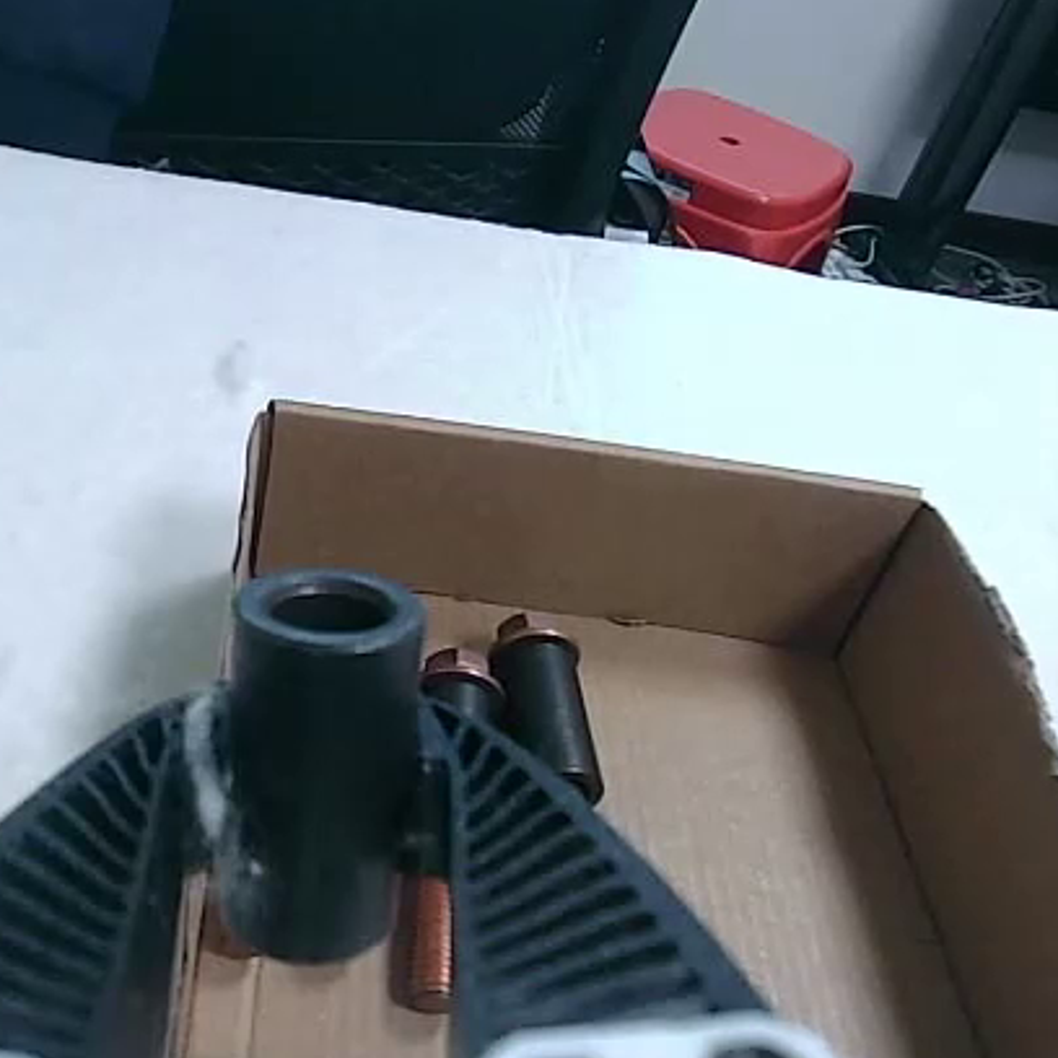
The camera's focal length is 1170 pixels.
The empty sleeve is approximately 2 cm in width.
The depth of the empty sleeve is 11 cm.
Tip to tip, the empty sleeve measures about 4 cm.
